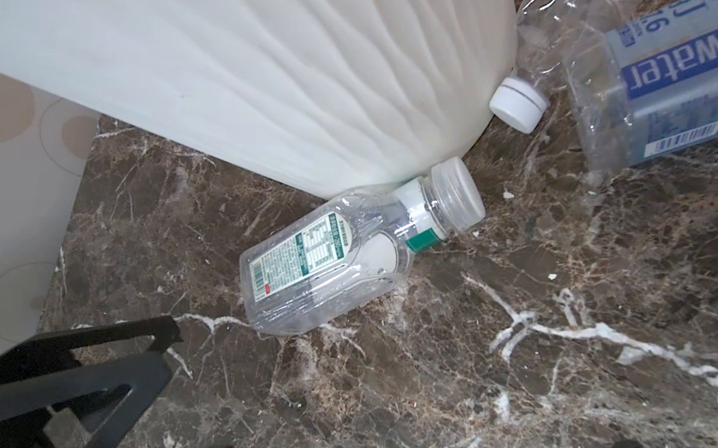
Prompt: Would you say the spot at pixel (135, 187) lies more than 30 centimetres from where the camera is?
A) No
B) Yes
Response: B

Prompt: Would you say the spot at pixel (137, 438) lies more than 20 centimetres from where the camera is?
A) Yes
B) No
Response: A

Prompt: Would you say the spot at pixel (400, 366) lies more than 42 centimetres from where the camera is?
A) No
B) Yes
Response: A

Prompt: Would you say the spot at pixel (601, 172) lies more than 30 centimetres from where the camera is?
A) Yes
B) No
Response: B

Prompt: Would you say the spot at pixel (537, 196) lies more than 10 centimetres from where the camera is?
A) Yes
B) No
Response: A

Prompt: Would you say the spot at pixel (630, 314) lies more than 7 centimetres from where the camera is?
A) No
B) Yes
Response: B

